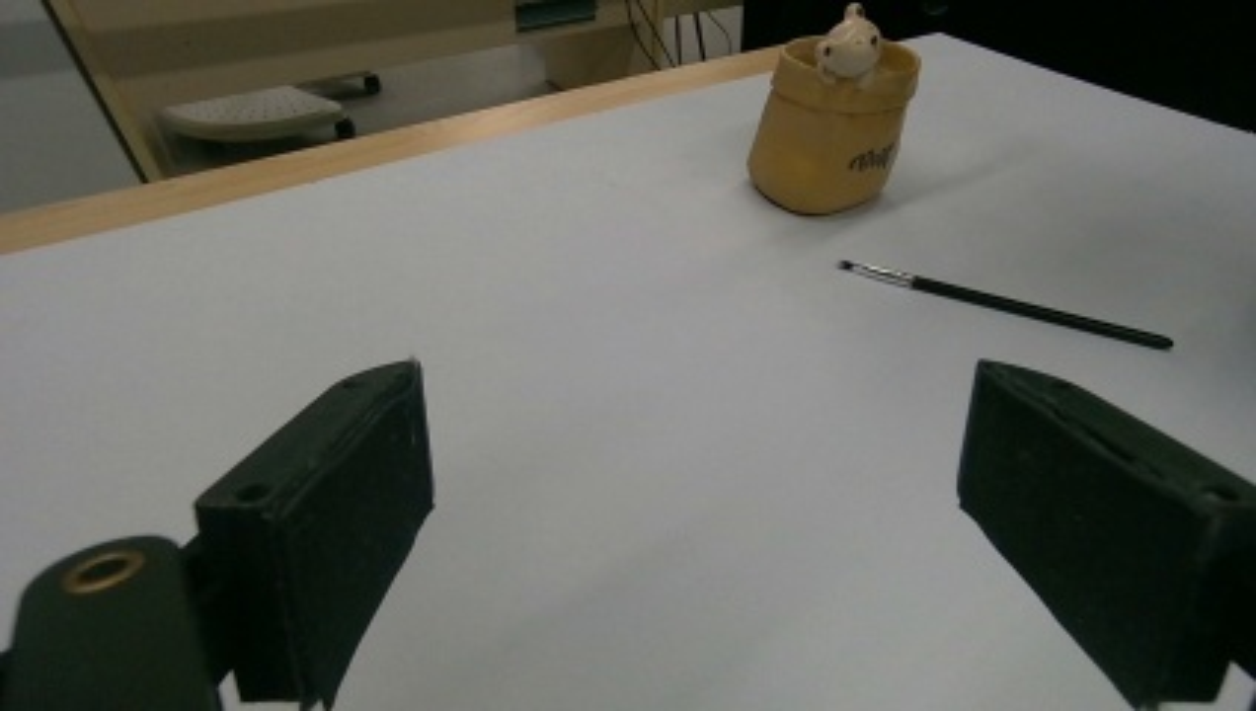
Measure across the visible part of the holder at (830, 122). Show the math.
Real size ≈ 7.5 cm
Edges: (771, 91), (901, 131)
Apparent size = sqrt((901 - 771)^2 + (131 - 91)^2) = 136 px
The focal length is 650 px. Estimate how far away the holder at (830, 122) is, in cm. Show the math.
Depth = focal length * real size / apparent size = 650 * 7.5 / 136 = 35.8 cm
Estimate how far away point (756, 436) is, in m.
0.249
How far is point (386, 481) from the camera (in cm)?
8.1
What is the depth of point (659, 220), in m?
0.364
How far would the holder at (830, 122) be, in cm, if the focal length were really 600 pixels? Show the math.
Depth = focal length * real size / apparent size = 600 * 7.5 / 136 = 33.1 cm
